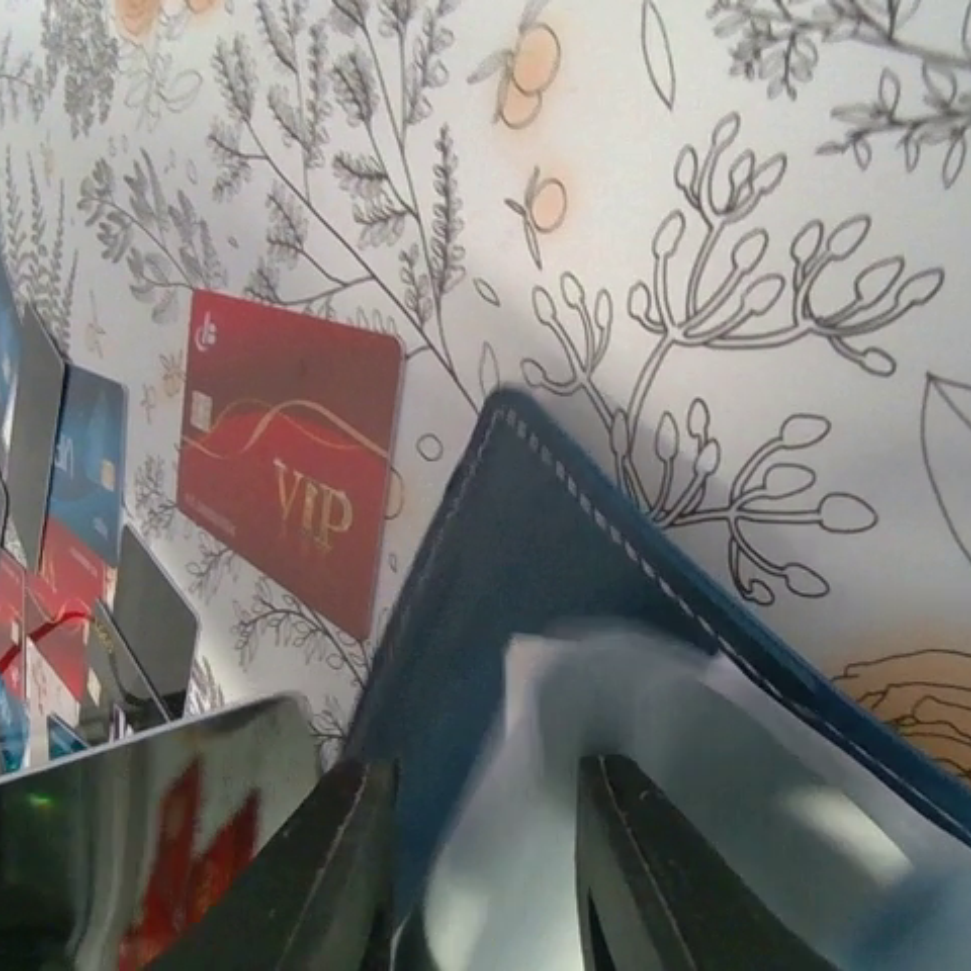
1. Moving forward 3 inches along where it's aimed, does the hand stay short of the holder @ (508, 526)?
No
